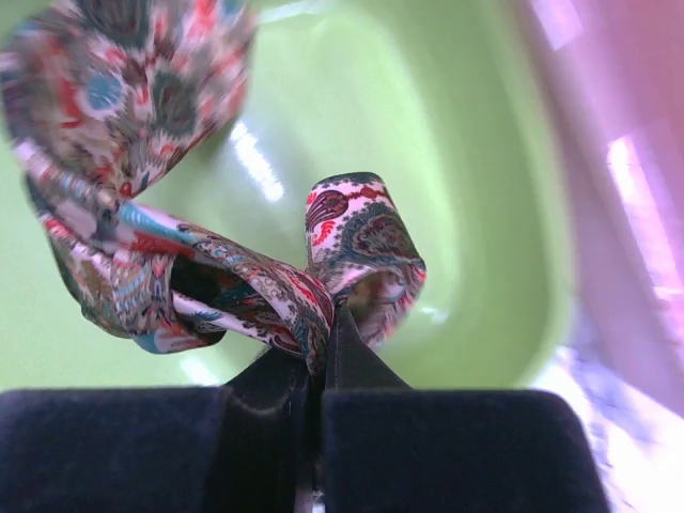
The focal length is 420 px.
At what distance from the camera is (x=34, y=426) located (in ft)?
0.11

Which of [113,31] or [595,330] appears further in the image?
[595,330]

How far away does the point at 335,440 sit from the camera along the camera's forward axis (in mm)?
32

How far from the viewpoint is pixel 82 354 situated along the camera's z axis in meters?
0.25

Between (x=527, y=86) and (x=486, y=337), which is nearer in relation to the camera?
(x=527, y=86)

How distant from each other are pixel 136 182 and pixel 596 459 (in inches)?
14.47

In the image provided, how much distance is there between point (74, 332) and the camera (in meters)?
0.25

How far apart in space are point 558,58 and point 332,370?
0.29m

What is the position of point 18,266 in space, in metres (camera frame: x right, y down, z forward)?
(-0.188, 0.005, 0.239)

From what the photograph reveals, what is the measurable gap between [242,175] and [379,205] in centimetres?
12.4

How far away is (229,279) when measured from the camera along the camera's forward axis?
0.378 feet

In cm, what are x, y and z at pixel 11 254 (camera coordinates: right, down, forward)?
(-19.2, -0.2, 23.8)

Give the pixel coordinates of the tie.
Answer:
[214, 267]

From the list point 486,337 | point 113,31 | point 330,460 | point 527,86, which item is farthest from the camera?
point 486,337

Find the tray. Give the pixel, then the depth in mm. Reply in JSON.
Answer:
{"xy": [470, 160], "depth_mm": 266}

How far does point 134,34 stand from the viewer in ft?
0.48

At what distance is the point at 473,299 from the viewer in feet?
0.94

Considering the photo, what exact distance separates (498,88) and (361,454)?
0.775 feet

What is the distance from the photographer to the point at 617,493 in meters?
0.33
